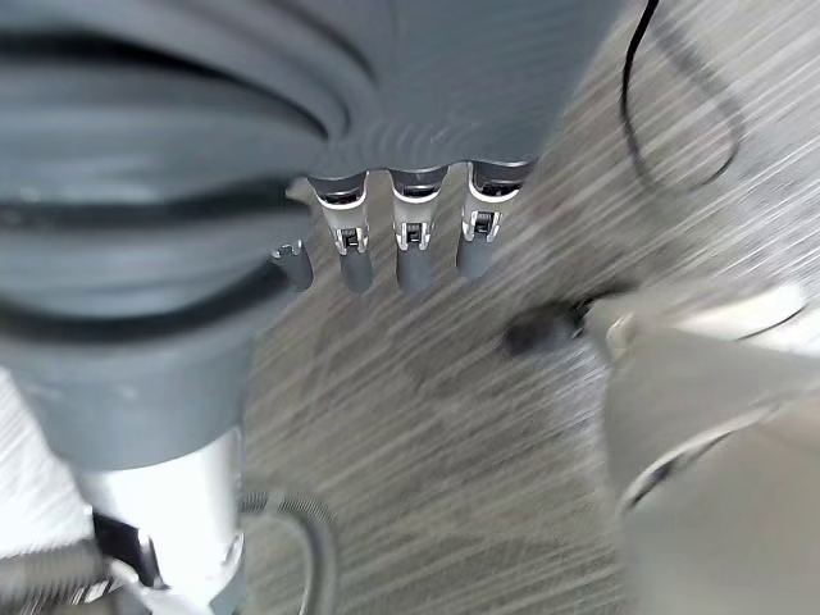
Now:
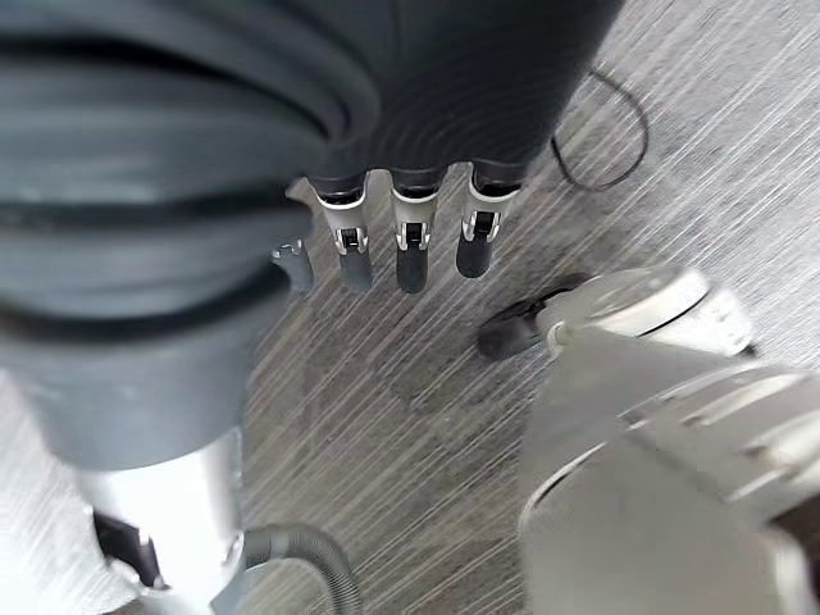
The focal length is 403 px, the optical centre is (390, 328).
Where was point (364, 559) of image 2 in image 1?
[347, 531]
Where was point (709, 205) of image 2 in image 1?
[779, 237]
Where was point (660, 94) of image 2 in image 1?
[754, 111]
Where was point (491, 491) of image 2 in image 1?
[486, 488]
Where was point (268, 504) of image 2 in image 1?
[254, 459]
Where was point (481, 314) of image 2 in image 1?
[515, 306]
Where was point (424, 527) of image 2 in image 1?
[410, 511]
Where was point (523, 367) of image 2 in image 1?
[545, 369]
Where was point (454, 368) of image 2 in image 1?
[475, 357]
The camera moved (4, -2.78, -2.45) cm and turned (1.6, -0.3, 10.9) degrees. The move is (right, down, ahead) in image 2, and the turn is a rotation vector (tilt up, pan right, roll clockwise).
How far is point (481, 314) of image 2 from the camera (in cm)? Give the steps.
Same point in image 1: (515, 306)
Lens distortion: small
Without the rotation = (515, 306) rotated by (-1.6, 0.3, -10.9) degrees = (512, 294)
Disparity in x = 512 - 481 = 31 px
Pixels from centre = 512 - 390 = 122 px
Depth = (focal length × move right - pixels from centre × move ahead) / disparity = (403 × 4 - 122 × (-2.45)) / 31 = (1612 - (-298.9)) / 31 = 1910.9 / 31 = 61.6 cm
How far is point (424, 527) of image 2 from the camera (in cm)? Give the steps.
Same point in image 1: (410, 511)
Lens distortion: small
Without the rotation = (410, 511) rotated by (-1.6, 0.3, -10.9) degrees = (448, 517)
Disparity in x = 448 - 424 = 24 px
Pixels from centre = 448 - 390 = 58 px
Depth = (focal length × move right - pixels from centre × move ahead) / disparity = (403 × 4 - 58 × (-2.45)) / 24 = (1612 - (-142.1)) / 24 = 1754.1 / 24 = 73.1 cm
